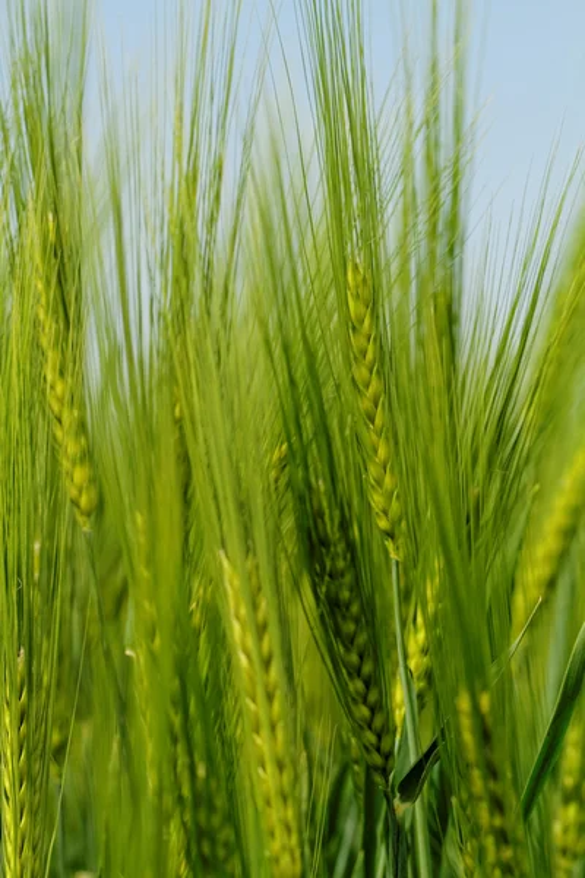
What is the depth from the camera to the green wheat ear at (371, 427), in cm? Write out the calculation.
Edges: (352, 259), (393, 558)
Real size across the line of sight ≈ 7.2 cm
Apparent size = √((393 − 352)² + (558 − 259)²) = 302 px
Focal length ≈ 2420 px
Distance = focal length × real size ÷ apparent size = 2420 × 7.2 ÷ 302 = 57.7 cm
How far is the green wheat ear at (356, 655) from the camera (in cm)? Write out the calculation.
Edges: (317, 491), (380, 782)
Real size across the line of sight ≈ 7.1 cm
Apparent size = √((380 − 317)² + (782 − 491)²) = 298 px
Distance = focal length × real size ÷ apparent size = 2420 × 7.1 ÷ 298 = 57.7 cm
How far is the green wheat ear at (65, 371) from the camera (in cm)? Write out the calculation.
Edges: (39, 237), (85, 528)
Real size across the line of sight ≈ 7.8 cm
Apparent size = √((85 − 39)² + (528 − 237)²) = 295 px
Distance = focal length × real size ÷ apparent size = 2420 × 7.8 ÷ 295 = 64.0 cm
